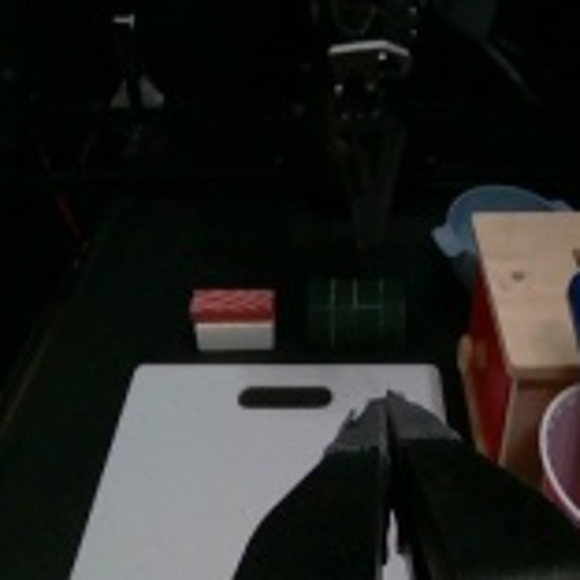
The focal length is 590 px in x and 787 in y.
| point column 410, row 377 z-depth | 53.5 centimeters |
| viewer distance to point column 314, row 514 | 8.9 centimeters |
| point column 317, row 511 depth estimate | 9.0 centimeters |
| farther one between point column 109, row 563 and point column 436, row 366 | point column 436, row 366 |
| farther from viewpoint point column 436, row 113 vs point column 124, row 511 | point column 436, row 113 |
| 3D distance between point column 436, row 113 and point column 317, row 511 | 90.2 centimeters |
